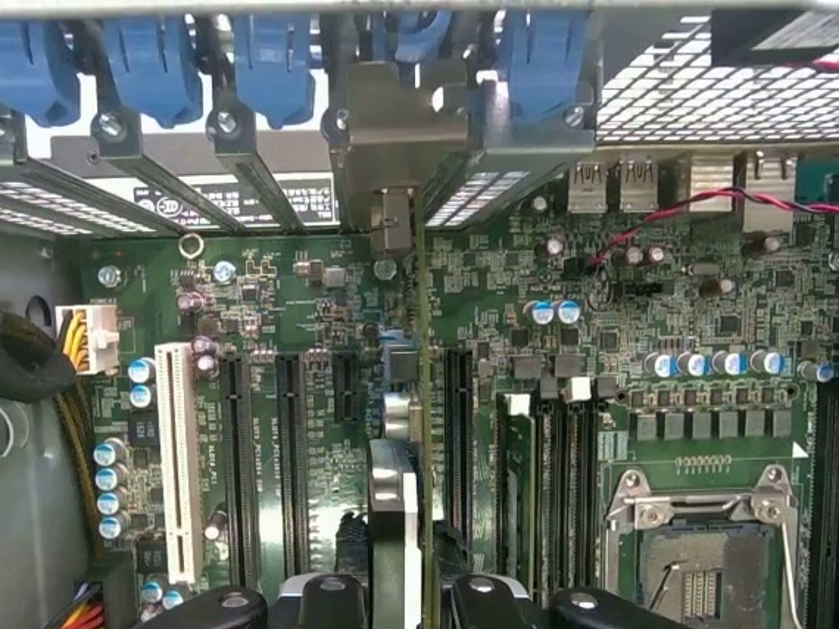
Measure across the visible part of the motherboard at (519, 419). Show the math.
Actual size: about 27.7 cm
Opposite edges: (90, 385), (816, 443)
Apparent size = sqrt((816 - 90)^2 + (443 - 385)^2) = 728 px
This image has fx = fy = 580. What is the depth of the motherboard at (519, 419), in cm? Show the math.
Depth = focal length * actual size / apparent size = 580 * 27.7 / 728 = 22.1 cm
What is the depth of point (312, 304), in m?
0.212
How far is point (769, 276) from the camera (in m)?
0.215
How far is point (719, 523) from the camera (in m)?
0.222
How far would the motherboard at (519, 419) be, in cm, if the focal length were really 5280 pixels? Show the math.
Depth = focal length * actual size / apparent size = 5280 * 27.7 / 728 = 200.9 cm
